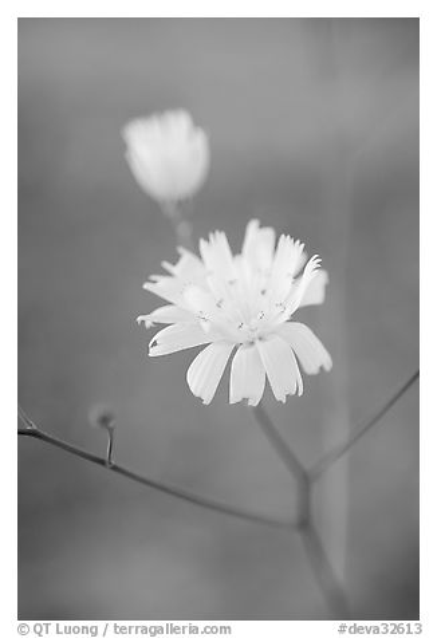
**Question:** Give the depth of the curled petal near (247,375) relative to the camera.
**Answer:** Depth: 17.1 centimetres.

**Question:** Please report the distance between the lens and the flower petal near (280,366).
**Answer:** It's 17.0 centimetres away.

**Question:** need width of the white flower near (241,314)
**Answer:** The white flower near (241,314): about 3.0 centimetres.

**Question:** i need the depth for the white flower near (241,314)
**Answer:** Approximately 17.8 centimetres.

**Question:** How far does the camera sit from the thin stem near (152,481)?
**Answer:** 16.9 centimetres, roughly.

